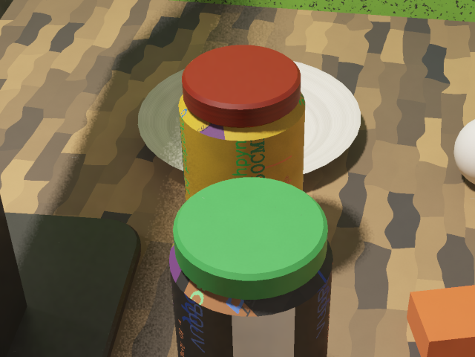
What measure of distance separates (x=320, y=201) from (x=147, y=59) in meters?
0.232

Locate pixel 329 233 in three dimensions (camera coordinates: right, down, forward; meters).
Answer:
(0.059, 0.036, 0.574)

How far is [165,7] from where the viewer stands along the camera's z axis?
2.705ft

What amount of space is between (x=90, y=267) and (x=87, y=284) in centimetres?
1.5

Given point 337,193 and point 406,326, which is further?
point 337,193

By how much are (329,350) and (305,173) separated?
0.161 m

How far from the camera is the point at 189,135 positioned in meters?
0.488

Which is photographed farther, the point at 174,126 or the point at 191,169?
the point at 174,126

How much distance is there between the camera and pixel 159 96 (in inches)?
26.70

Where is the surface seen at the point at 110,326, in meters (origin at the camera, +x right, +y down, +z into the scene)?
(-0.072, 0.084, 0.502)

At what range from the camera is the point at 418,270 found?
546 mm

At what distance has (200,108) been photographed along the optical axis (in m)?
0.472

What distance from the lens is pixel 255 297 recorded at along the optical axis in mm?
367

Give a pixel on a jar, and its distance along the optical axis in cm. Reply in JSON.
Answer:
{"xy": [251, 271], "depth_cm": 36.2}

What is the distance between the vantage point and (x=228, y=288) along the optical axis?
0.366 meters

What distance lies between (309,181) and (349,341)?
14.6 cm

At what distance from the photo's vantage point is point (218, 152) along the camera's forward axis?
0.479 metres

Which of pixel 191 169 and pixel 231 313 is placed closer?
pixel 231 313
